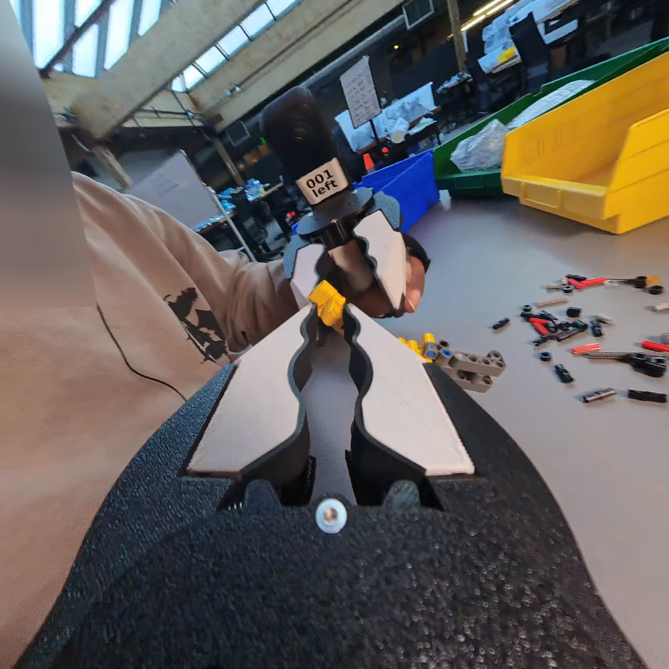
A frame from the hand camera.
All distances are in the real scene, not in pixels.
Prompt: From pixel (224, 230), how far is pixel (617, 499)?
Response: around 382.2 centimeters

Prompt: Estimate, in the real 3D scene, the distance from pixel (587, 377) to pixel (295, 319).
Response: around 20.6 centimeters

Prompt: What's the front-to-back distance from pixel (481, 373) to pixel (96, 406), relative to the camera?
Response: around 5.5 centimeters

